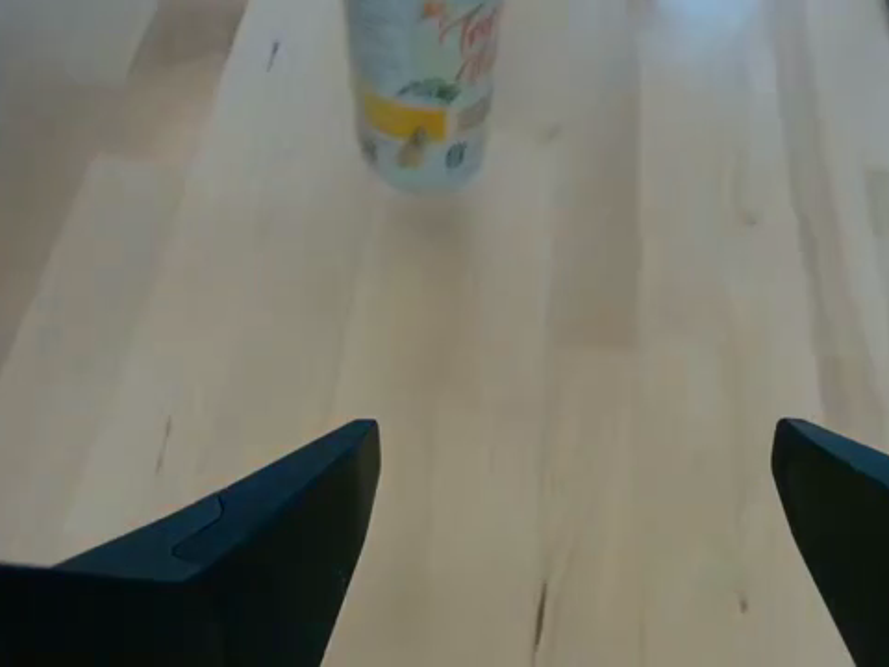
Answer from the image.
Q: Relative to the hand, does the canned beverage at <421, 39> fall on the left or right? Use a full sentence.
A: Aligning the TCP with the canned beverage at <421, 39> requires a shift to the left.
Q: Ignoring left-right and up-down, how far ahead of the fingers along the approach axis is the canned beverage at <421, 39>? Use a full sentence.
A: Only counting the approach direction, the canned beverage at <421, 39> is forward of the fingertip plane by 14 centimetres.
